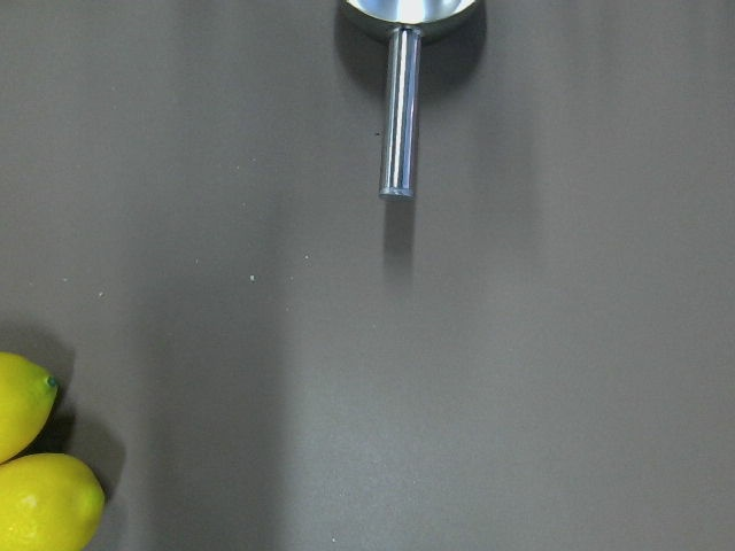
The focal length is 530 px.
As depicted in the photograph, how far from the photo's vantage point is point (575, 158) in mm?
335

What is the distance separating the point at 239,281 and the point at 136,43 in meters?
0.17

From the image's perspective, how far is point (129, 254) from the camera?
34.0 cm

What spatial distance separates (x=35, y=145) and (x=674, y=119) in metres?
0.41

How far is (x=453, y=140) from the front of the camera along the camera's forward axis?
13.23 inches

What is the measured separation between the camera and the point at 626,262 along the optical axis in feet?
1.10

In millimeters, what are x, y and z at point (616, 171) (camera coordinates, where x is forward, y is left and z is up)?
(335, -156, 65)

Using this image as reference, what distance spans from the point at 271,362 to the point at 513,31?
0.852ft

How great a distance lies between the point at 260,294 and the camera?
33.9 centimetres

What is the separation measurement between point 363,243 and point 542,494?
0.641 ft

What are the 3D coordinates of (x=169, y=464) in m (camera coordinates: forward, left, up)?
(0.340, 0.128, -0.122)

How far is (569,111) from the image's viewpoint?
335 mm

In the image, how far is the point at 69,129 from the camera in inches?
13.37

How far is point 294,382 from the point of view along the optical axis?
339mm

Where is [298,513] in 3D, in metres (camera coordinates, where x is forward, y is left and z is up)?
(0.339, 0.045, -0.153)

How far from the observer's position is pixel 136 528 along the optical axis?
0.34 m

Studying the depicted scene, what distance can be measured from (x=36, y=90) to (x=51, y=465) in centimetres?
23.3

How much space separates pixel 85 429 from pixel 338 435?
0.16 meters
